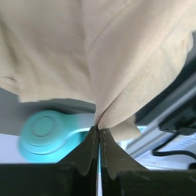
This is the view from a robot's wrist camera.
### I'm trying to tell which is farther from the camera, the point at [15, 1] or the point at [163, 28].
point at [15, 1]

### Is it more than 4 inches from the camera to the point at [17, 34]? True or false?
True.

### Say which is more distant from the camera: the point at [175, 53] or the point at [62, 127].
point at [62, 127]

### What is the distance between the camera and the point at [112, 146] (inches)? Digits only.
4.0

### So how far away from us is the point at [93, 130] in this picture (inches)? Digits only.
5.3

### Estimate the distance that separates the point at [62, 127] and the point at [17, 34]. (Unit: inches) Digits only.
5.2

